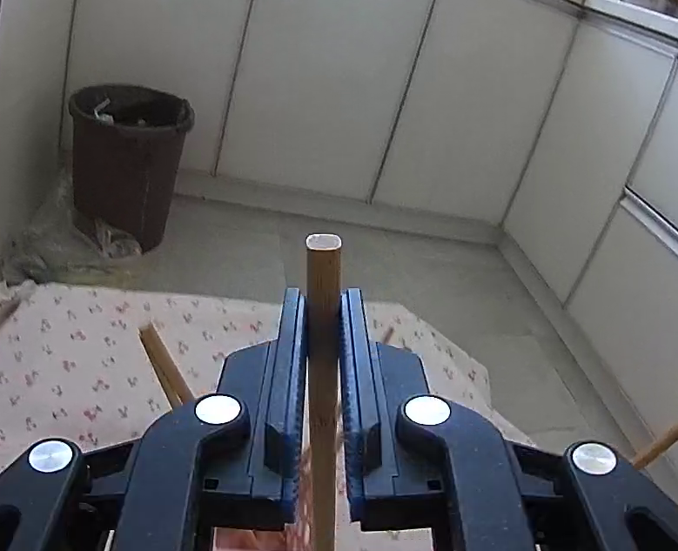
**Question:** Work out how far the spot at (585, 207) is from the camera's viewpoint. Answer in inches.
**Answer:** 45.2 inches

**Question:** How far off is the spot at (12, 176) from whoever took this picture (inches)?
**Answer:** 34.5 inches

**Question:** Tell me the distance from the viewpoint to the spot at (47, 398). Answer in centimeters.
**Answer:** 44.1 centimeters

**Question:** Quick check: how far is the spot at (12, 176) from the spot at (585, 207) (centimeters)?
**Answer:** 122.6 centimeters

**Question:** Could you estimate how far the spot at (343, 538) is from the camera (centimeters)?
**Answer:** 42.3 centimeters

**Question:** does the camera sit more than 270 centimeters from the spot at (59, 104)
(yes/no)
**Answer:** no

